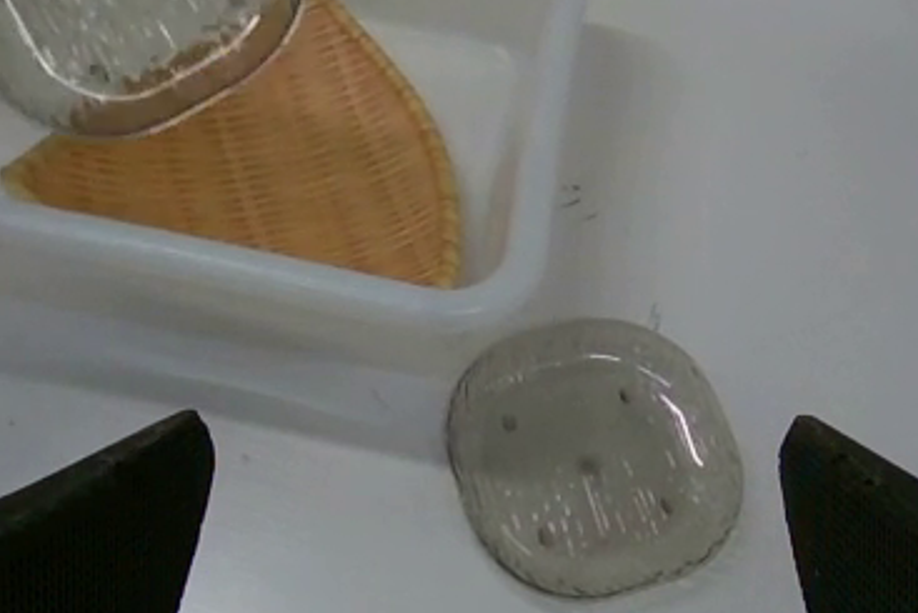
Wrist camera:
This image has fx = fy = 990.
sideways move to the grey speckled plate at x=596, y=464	Right: 1.5 inches.
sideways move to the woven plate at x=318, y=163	Left: 4.7 inches.
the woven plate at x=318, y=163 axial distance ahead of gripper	13.4 inches.
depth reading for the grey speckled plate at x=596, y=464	19.9 inches.
